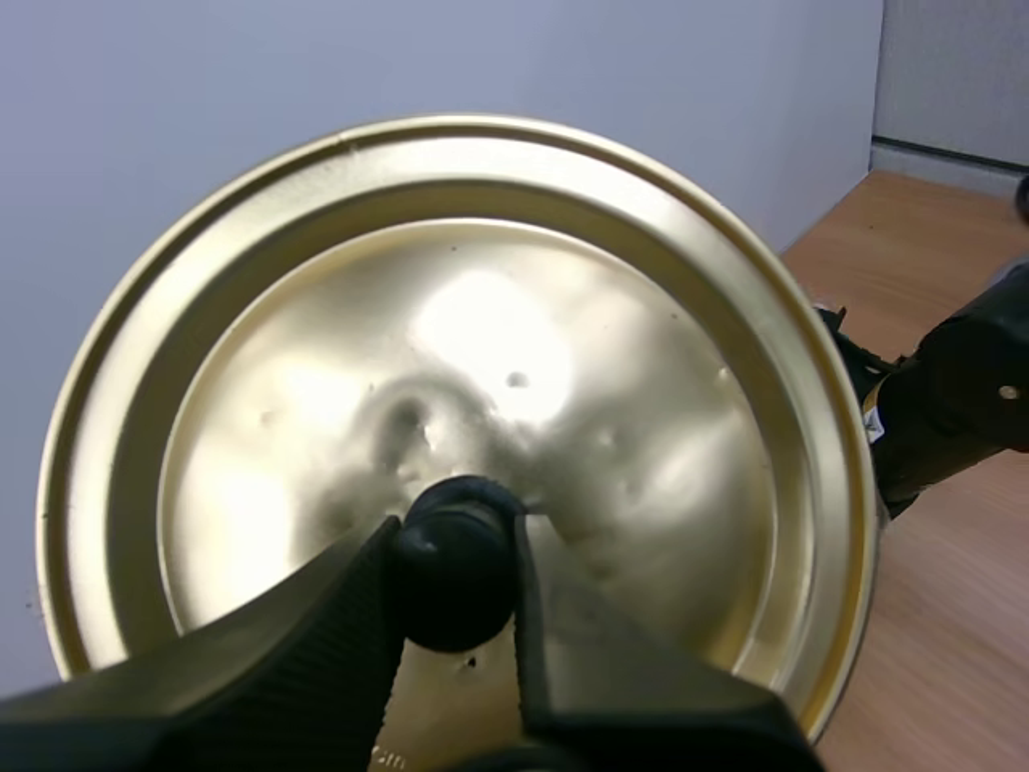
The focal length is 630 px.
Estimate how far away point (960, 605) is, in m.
0.430
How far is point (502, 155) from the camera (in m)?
0.137
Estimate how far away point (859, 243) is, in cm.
67.2
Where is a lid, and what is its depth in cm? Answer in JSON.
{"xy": [420, 301], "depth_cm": 14.4}
